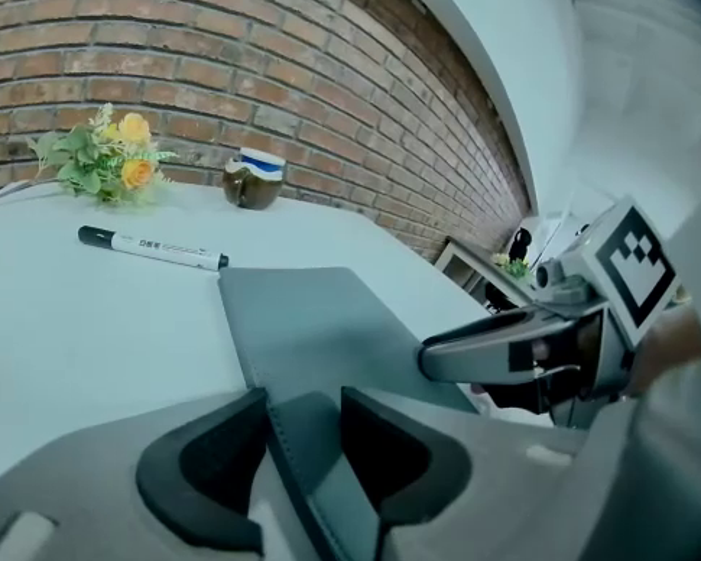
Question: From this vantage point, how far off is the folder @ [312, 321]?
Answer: 156 mm, roughly.

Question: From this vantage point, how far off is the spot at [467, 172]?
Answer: 1042 mm, roughly.

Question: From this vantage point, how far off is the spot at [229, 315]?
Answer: 134 mm, roughly.

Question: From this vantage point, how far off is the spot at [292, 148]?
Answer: 496 mm, roughly.

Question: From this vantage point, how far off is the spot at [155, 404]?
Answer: 70 mm, roughly.

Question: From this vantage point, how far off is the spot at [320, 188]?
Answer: 619 mm, roughly.

